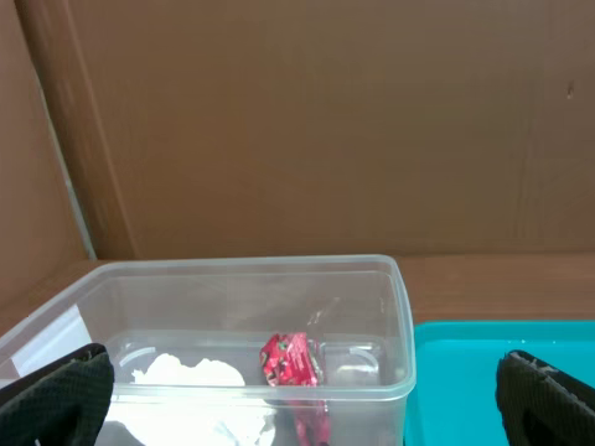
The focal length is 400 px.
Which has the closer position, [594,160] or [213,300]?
[213,300]

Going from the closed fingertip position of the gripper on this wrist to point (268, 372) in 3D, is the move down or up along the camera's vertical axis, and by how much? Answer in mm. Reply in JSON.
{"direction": "down", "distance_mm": 106}

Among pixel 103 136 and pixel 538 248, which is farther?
pixel 103 136

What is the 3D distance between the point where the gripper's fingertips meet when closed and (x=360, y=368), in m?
0.318

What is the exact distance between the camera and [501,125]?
53.3 centimetres

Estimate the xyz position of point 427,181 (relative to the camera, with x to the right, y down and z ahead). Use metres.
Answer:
(0.189, -0.060, 0.582)

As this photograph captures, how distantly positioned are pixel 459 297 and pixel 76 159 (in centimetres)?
67.3

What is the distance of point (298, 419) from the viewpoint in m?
0.253

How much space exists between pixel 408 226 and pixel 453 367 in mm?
271

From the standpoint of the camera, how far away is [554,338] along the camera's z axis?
400 millimetres

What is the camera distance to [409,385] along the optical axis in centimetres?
22.9

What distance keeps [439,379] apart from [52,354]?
1.151 ft

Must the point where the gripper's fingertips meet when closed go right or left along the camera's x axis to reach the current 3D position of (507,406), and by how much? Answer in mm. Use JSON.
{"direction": "right", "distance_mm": 47}

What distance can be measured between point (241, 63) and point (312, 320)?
0.375m

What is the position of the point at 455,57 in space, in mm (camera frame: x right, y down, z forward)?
(204, -213, 512)

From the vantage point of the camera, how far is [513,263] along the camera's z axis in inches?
22.34

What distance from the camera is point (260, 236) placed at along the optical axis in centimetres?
67.9

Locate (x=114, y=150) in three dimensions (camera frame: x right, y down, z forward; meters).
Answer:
(-0.312, -0.124, 0.693)

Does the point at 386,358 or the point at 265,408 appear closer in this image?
the point at 265,408

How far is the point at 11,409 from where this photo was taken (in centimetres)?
6.5

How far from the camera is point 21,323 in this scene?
33.9cm

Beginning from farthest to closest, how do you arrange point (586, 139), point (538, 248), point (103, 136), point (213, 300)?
point (103, 136), point (538, 248), point (586, 139), point (213, 300)

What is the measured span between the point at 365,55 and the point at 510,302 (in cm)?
36.5

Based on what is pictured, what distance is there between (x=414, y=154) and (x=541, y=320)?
0.266m

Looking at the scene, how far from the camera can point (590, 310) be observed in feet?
1.469

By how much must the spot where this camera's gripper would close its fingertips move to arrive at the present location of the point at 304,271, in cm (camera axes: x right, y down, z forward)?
(0.6, 1.5, 30.9)

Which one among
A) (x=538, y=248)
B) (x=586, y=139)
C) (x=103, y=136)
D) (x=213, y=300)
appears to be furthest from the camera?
(x=103, y=136)
